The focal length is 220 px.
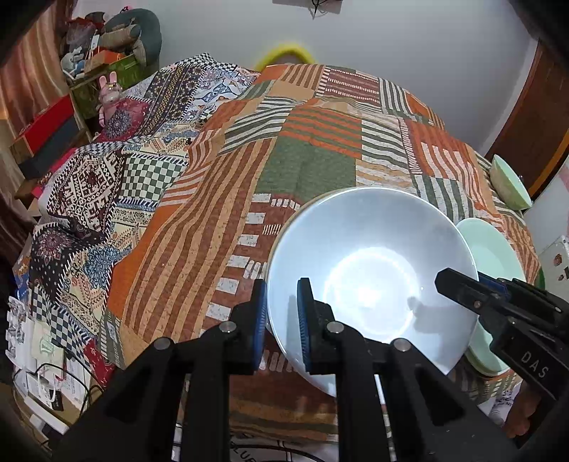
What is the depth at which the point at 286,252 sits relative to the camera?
12.9 centimetres

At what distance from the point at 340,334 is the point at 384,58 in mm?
1664

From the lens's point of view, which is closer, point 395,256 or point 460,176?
point 395,256

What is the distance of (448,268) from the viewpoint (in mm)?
112

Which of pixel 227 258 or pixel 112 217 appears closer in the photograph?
pixel 227 258

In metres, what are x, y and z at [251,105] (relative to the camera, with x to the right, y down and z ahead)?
(-0.079, -0.293, 0.453)

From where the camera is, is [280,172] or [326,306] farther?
[280,172]

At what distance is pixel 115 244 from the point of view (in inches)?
13.56

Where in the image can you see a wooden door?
(533, 117)

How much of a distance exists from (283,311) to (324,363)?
5.6 centimetres

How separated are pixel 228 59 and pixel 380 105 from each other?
1.123 m

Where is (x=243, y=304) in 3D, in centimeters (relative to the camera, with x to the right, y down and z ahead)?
(-1.9, 3.4, 9.4)

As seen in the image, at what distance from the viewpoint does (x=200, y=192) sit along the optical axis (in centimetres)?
28.2

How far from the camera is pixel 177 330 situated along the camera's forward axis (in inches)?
6.23

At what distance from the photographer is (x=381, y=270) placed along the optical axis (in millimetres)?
156

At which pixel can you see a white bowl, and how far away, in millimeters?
[370, 281], 154 millimeters

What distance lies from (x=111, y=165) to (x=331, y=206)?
51.6 centimetres

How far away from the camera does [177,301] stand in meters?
0.177

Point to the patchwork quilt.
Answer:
[302,149]

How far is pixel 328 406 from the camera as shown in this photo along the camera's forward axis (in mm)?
116
